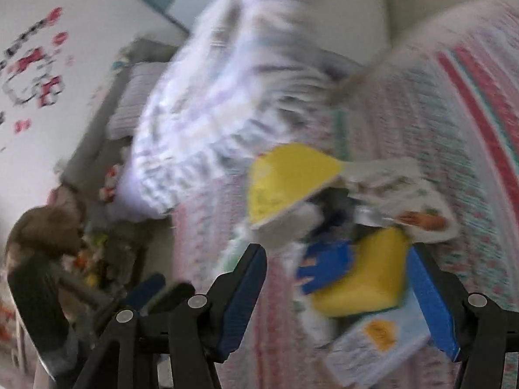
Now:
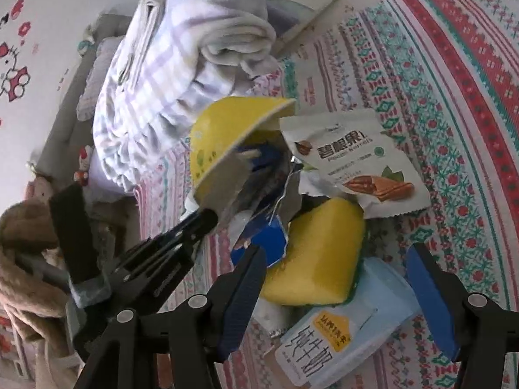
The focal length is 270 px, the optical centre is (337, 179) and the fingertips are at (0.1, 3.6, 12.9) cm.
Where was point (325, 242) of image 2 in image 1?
[376, 261]
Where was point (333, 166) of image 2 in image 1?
[386, 202]
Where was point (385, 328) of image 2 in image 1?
[420, 335]
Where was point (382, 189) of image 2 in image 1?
[424, 222]
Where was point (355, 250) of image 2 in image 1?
[402, 268]
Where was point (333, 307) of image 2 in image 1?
[381, 314]
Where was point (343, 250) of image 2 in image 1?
[391, 268]
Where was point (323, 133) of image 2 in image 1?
[376, 176]
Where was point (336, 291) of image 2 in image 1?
[383, 301]
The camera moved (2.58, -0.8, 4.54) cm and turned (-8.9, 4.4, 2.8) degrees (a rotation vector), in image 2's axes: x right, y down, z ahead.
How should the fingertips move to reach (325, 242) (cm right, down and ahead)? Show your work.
In image 1: (376, 261)
Lens distortion: too large to triangulate
Estimated depth: about 14.1 cm
Right of the camera = (x - centre x) * depth / focal length = (325 - 337) * 14.1 / 270 = -0.6 cm
Down from the camera = (y - centre y) * depth / focal length = (242 - 179) * 14.1 / 270 = 3.3 cm
Offset = (right, down, depth) - fingertips = (-0.6, 3.3, 14.1) - (0.1, 3.6, 12.9) = (-0.7, -0.3, 1.2) cm
Between the fingers? maybe
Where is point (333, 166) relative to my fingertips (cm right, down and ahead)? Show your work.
In image 1: (386, 202)
Lens distortion: small
Corrected for the turn = (386, 202) rotated by (8.9, -4.4, -2.8) degrees = (365, 158)
Parallax in x = 365 - 333 = 32 px
Pixels from centre = 365 - 337 = 28 px
Depth = (focal length * move right - pixels from centre * move ahead) / parallax = (270 * 2.58 - 28 * 4.54) / 32 = (696.6 - 127.12) / 32 = 569.48 / 32 = 17.8 cm
Right of the camera = (x - centre x) * depth / focal length = (333 - 337) * 17.8 / 270 = -0.3 cm
Down from the camera = (y - centre y) * depth / focal length = (166 - 179) * 17.8 / 270 = -0.9 cm
Offset = (right, down, depth) - fingertips = (-0.3, -0.9, 17.8) - (0.1, 3.6, 12.9) = (-0.4, -4.5, 4.9) cm
Between the fingers? no
